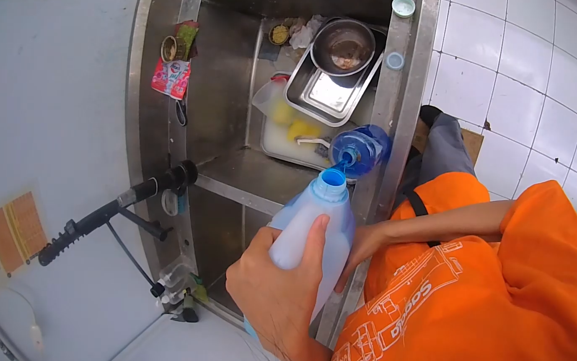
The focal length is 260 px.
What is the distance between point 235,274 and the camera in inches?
8.34

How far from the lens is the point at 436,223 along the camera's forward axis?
1.086ft

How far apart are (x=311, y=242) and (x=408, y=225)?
0.660ft

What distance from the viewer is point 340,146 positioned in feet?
1.189

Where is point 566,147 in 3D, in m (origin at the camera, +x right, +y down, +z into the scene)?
(1.433, -0.209, 0.729)

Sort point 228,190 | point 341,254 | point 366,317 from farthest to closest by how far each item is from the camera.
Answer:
1. point 228,190
2. point 341,254
3. point 366,317

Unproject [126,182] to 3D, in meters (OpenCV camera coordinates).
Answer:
(-0.494, 0.000, 0.666)

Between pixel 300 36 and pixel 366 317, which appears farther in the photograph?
pixel 300 36

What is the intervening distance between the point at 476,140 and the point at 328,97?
853 mm

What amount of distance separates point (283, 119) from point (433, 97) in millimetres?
782

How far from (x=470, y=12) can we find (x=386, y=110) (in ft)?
3.454

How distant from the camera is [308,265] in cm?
22.1

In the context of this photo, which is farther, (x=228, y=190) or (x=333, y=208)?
(x=228, y=190)

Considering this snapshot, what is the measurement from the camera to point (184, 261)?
35.46 inches

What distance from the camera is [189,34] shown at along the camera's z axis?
0.589 m

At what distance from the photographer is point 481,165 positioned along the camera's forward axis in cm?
101.4

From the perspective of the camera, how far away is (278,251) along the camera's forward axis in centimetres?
23.0

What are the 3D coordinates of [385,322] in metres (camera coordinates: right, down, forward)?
(0.104, 0.161, 0.242)

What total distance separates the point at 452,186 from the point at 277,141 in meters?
0.578

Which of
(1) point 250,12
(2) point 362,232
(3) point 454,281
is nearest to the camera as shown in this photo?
(3) point 454,281

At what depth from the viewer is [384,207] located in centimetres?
47.9

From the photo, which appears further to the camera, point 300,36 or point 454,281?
point 300,36

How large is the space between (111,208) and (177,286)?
482 millimetres
